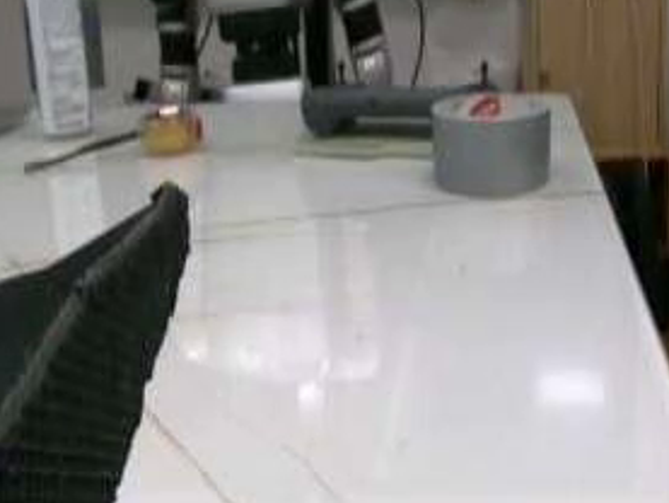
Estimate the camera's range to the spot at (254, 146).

33.0 inches

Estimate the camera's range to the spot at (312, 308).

18.9 inches

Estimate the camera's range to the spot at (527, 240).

21.3 inches

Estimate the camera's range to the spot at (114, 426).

4.0 inches

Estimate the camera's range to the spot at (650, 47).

84.9 inches

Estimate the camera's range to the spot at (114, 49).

109.5 inches

